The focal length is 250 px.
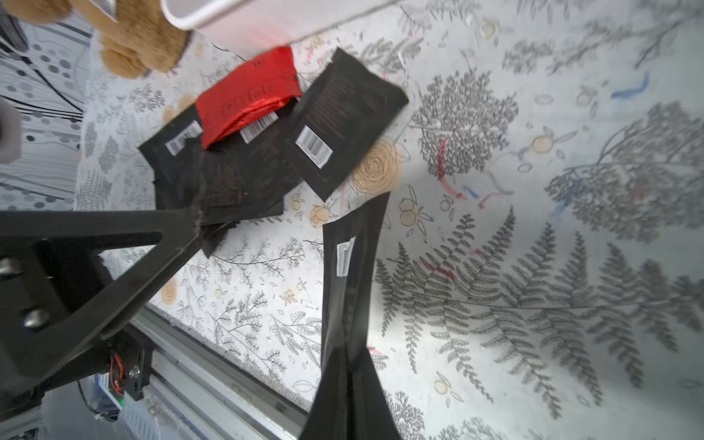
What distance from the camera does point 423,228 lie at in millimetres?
161

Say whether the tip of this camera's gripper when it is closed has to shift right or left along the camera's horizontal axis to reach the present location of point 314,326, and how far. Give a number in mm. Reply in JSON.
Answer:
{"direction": "left", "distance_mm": 28}

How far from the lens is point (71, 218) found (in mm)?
110

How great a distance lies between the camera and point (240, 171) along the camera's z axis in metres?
0.215

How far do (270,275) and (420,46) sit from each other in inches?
8.07

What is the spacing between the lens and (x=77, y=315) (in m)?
0.103

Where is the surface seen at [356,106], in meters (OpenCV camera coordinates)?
(0.006, -0.076, 0.178)

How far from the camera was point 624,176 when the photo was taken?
0.386 ft

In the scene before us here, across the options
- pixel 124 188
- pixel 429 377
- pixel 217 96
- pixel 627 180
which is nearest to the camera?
pixel 627 180

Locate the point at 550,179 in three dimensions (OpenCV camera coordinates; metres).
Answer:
(0.107, -0.020, 0.131)

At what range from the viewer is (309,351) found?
200 millimetres

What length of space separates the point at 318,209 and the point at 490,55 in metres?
0.147

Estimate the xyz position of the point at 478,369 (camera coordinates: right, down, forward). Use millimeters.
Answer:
(75, 81, 143)

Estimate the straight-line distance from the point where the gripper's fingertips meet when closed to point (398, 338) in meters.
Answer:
0.082

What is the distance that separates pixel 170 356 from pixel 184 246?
0.255m

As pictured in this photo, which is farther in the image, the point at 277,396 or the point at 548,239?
the point at 277,396

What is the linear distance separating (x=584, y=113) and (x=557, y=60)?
0.031 metres

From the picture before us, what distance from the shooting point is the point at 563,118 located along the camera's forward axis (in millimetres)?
129

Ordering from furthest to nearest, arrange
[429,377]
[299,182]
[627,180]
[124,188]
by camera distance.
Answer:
[124,188] > [299,182] > [429,377] > [627,180]

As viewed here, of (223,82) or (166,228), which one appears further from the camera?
(223,82)

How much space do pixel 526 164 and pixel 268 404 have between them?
0.264m

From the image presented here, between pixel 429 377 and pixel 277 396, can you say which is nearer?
pixel 429 377

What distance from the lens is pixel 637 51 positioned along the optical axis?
0.384ft

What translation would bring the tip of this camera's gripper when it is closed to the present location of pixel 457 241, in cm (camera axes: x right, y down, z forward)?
(6.6, -3.8, 5.6)

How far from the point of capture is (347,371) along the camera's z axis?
0.082 metres

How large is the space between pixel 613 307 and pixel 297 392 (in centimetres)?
21.3

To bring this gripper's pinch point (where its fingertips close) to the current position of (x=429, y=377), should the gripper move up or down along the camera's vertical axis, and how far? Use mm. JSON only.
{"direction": "down", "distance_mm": 42}
